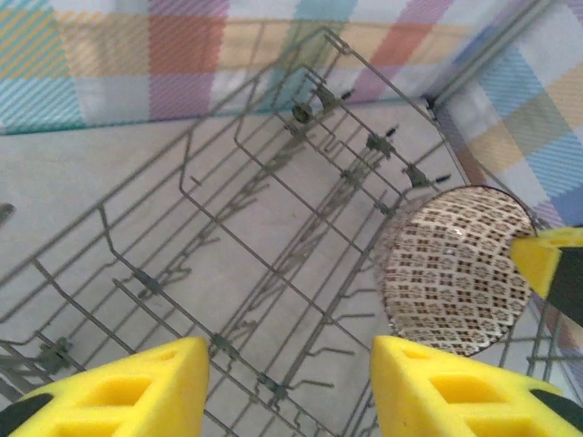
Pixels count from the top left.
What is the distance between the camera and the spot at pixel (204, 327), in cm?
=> 42.9 cm, roughly.
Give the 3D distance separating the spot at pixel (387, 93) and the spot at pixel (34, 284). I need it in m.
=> That's roughly 0.662 m.
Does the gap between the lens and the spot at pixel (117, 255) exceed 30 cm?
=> Yes.
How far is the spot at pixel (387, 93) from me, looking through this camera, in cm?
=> The depth is 71.1 cm.
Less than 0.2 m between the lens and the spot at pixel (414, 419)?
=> Yes.
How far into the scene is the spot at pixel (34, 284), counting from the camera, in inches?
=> 15.5 in.
